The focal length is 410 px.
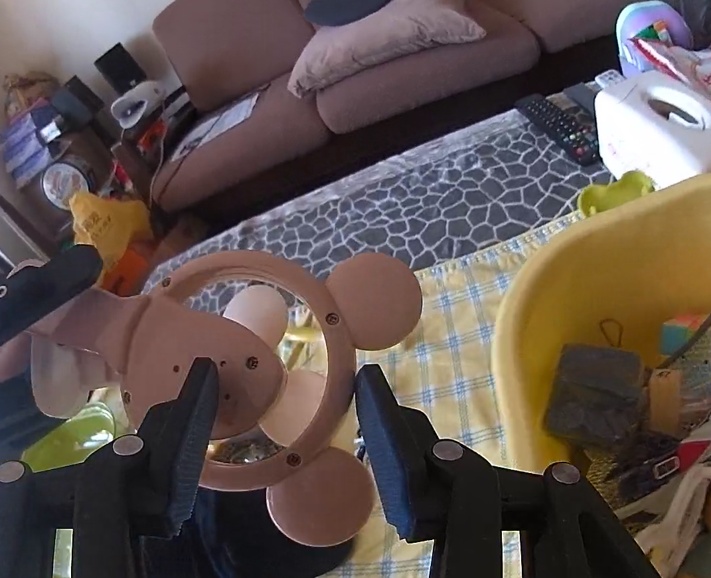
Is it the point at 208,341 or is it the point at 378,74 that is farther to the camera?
the point at 378,74

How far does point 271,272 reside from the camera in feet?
0.44

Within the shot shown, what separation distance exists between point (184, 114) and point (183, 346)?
5.290ft

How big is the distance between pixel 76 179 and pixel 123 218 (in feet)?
2.13

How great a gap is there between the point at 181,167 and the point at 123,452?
4.032 ft

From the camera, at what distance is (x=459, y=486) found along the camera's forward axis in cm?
7.2

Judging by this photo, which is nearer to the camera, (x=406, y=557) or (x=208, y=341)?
(x=208, y=341)

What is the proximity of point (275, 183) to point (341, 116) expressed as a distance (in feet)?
0.94

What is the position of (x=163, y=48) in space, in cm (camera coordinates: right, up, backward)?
(-77.7, 102.1, -137.3)

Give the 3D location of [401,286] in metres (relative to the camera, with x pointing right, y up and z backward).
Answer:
(0.015, 0.001, -0.135)

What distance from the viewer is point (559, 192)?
41.5cm

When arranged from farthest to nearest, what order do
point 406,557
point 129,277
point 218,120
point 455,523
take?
1. point 218,120
2. point 129,277
3. point 406,557
4. point 455,523

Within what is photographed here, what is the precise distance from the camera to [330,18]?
37.96 inches

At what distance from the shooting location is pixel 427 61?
2.899 feet

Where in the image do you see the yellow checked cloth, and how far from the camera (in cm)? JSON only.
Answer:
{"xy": [453, 326], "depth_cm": 37.0}

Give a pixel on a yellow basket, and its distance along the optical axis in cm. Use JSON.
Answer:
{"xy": [526, 301], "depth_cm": 17.9}

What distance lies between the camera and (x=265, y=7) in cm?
127.0

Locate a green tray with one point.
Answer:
(69, 432)

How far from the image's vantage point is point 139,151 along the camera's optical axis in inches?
45.70

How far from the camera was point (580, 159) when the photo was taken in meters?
0.42

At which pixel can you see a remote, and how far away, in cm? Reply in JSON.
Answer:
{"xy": [559, 128], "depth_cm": 45.5}

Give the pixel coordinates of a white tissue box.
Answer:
(673, 128)
